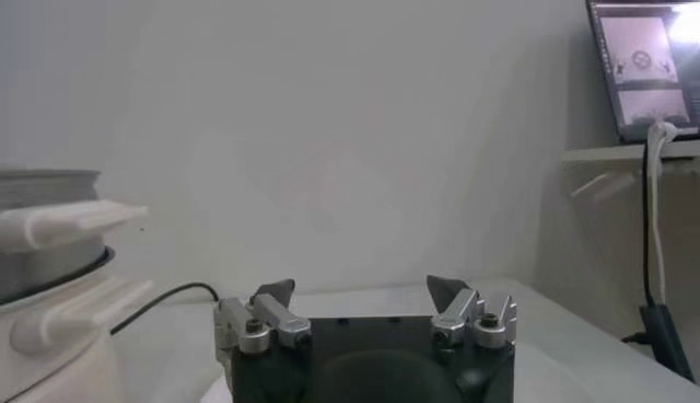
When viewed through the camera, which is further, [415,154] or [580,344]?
[415,154]

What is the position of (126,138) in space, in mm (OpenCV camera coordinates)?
(-353, -104, 557)

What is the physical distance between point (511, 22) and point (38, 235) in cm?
72.6

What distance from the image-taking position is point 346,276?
2.099 feet

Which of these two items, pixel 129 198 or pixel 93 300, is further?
pixel 129 198

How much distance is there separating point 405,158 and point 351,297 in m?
0.255

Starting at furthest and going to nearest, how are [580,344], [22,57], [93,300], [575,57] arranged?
[575,57], [22,57], [580,344], [93,300]

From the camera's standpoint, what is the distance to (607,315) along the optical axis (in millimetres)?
733

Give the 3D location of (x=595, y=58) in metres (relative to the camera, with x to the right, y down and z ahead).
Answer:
(0.457, -0.278, 0.681)

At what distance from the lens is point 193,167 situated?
0.582 meters

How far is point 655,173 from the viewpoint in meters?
0.441

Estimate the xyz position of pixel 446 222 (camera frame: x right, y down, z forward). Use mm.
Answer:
(169, 31, 662)

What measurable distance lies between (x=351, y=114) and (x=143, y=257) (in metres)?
0.414

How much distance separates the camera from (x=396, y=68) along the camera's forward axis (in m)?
0.620

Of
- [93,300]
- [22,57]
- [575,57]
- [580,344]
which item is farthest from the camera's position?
[575,57]

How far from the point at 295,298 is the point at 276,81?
35.7cm

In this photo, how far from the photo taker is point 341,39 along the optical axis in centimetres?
59.8

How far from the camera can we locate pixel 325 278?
63.5cm

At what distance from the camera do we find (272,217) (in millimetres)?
612

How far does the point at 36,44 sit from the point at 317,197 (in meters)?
0.460

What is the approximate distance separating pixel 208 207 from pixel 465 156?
1.494 ft

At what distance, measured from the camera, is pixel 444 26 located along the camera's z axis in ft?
2.055
